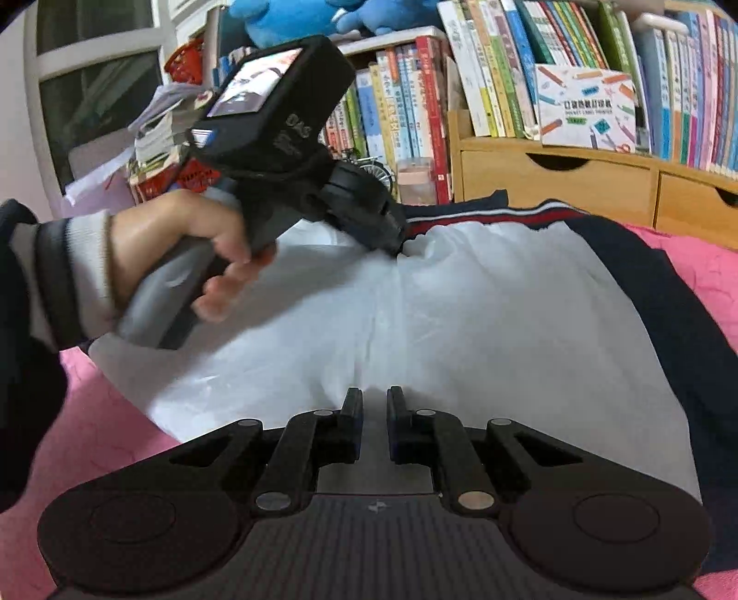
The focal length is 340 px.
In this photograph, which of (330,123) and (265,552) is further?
(330,123)

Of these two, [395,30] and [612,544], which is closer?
[612,544]

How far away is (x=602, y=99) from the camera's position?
9.98 inches

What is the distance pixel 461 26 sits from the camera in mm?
319

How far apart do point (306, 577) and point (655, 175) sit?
43.4 cm

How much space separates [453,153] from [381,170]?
12.0cm

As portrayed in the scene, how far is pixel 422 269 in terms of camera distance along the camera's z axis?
0.698ft

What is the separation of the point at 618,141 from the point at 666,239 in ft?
0.39

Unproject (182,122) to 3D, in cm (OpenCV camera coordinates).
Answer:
(-31.6, -32.1, 43.5)

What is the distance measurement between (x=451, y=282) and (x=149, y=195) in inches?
28.45

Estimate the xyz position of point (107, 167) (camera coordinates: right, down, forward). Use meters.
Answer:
(-0.596, -0.336, 0.542)

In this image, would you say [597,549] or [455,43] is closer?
[597,549]

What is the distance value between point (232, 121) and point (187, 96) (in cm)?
48.8

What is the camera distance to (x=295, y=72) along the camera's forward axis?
0.12m

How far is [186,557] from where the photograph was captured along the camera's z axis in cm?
3.7

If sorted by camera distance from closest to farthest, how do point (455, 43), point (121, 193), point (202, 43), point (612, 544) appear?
point (612, 544) < point (455, 43) < point (202, 43) < point (121, 193)

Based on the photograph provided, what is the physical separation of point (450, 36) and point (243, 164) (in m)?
0.39

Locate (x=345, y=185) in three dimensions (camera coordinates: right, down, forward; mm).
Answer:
(-17, -74, 182)

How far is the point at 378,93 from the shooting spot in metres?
0.40

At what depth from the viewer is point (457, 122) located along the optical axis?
351mm

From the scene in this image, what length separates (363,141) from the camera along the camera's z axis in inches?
17.89

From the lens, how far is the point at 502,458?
0.243 ft

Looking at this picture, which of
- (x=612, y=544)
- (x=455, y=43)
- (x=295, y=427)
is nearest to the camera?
(x=612, y=544)
